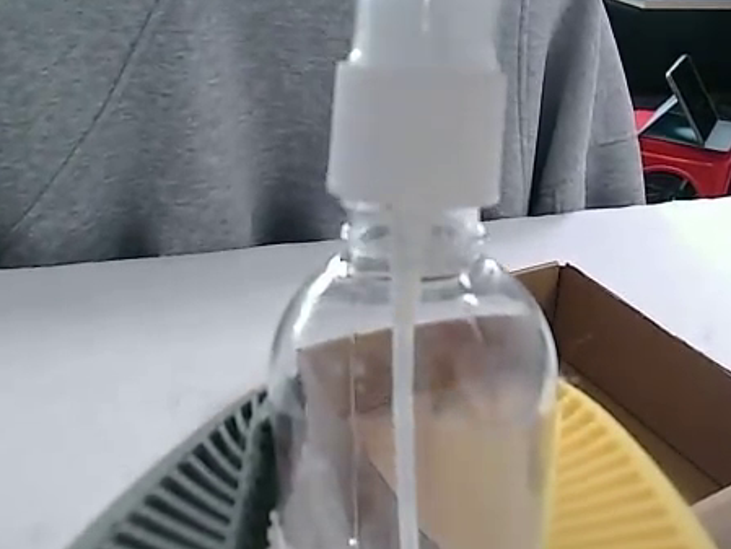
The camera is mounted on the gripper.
What's the camera's distance to the open brown cardboard box at (671, 391)?
Approx. 32.1 cm.

What's the camera's distance to the point at (267, 311)?
Approx. 41.7 cm.

What's the camera's distance to the point at (650, 267)?
Approx. 47.8 cm.

What's the camera's distance to the point at (415, 77)?
Approx. 8.0 cm.

What's the camera's distance to the point at (134, 328)?
Approx. 39.8 cm.

